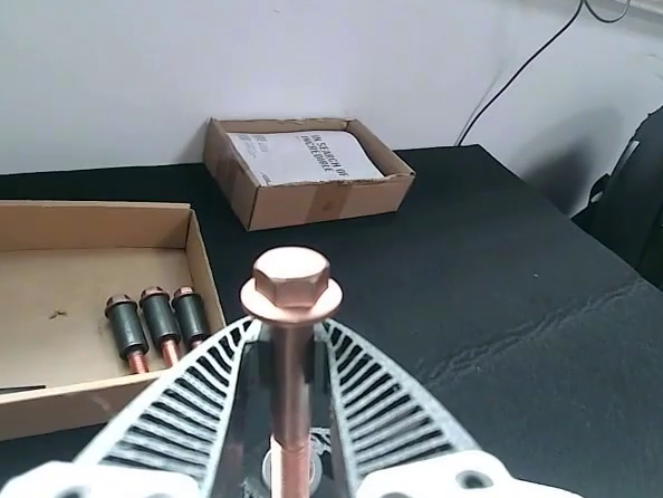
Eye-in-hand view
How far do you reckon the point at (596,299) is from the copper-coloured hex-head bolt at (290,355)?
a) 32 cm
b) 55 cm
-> b
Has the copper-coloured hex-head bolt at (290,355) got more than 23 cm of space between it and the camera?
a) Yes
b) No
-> b
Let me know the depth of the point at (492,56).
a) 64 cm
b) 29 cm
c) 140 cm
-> a
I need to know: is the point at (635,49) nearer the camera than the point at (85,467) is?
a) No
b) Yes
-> a
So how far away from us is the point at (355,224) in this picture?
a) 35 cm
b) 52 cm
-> b
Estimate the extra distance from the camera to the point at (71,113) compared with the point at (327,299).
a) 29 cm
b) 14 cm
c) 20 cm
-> a
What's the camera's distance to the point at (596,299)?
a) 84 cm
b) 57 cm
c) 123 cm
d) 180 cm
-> b
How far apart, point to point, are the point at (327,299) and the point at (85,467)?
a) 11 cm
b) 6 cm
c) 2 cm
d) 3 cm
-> b
